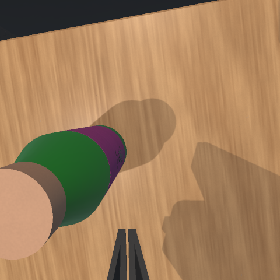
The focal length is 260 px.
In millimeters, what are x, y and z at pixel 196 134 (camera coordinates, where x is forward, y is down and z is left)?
(226, -5, -48)

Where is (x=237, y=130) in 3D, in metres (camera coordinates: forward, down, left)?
(0.224, -0.008, -0.081)

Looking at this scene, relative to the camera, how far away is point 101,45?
22.2 centimetres

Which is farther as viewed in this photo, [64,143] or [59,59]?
[59,59]

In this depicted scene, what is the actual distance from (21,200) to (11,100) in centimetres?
17.8

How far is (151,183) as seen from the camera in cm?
23.1

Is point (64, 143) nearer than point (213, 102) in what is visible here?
Yes

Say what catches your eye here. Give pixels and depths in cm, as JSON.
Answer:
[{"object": "bottle", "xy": [36, 196], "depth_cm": 8.0}]

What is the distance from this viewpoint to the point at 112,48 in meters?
0.222

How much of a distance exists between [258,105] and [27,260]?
251mm

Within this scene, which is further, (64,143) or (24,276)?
(24,276)

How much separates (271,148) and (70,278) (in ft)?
0.702

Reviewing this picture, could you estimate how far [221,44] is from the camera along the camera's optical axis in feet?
0.715

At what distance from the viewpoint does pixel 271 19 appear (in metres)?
0.215

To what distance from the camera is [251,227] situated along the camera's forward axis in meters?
0.231

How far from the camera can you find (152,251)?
237 millimetres

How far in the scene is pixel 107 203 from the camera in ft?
0.771

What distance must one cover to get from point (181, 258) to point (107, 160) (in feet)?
0.480
